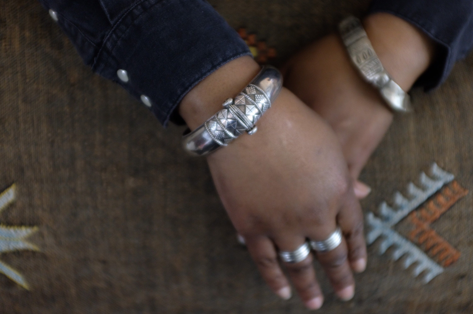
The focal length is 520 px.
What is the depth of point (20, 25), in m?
0.383
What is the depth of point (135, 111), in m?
0.393
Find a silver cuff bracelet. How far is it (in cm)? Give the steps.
Location: (236, 115)
Opposite edges: (191, 153), (281, 76)
Span in the image = sqrt((281 - 191)^2 + (153 - 76)^2) = 118 px
True span ≈ 7.1 cm
Depth = focal length * true span / span in the image = 520 * 7.1 / 118 = 31.3 cm
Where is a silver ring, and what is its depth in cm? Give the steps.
Location: (328, 241)
Opposite edges: (313, 249), (341, 235)
Span in the image = sqrt((341 - 313)^2 + (249 - 235)^2) = 31 px
True span ≈ 2.1 cm
Depth = focal length * true span / span in the image = 520 * 2.1 / 31 = 35.2 cm
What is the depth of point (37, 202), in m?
0.391
